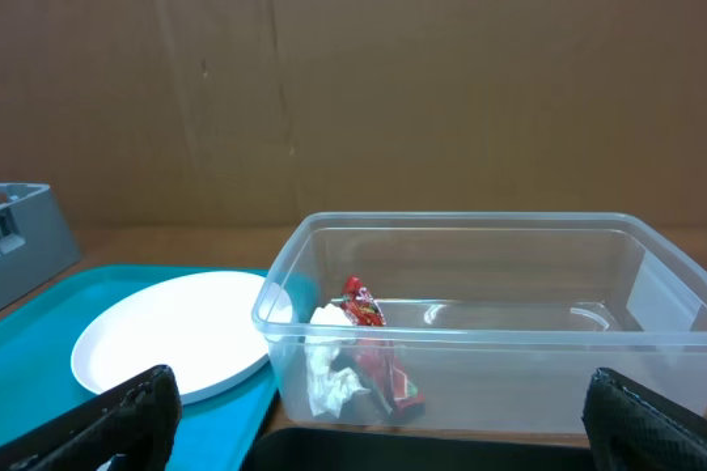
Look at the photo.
Suppose you drive the end effector forward by 60cm. Would you still come up short of the round white plate at 178,326?
=> no
Is the round white plate at 178,326 on the left or right of the gripper as seen in the photo?
=> left
